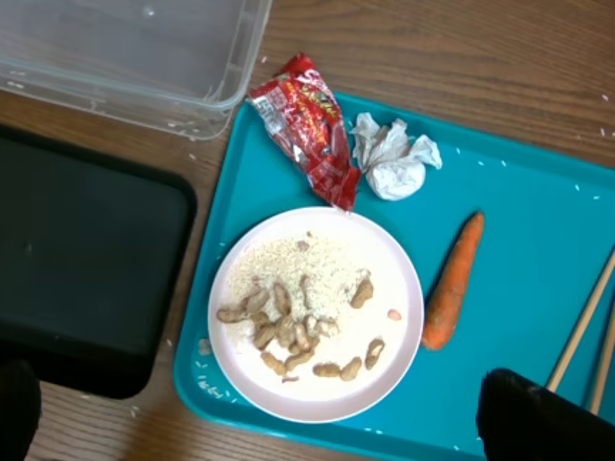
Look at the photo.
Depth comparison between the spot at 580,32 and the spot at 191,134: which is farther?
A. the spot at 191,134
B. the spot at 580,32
B. the spot at 580,32
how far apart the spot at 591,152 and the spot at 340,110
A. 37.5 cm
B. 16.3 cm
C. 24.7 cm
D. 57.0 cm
C. 24.7 cm
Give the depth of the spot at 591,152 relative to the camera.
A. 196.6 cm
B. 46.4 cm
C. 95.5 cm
B. 46.4 cm
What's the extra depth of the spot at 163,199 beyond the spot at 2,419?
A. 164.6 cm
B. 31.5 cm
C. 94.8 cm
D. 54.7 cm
B. 31.5 cm
